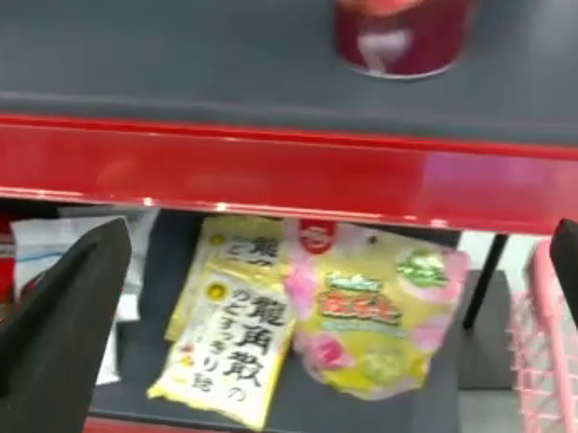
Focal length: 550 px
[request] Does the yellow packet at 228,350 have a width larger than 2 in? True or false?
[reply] True.
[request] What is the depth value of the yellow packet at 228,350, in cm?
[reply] 61.5 cm.
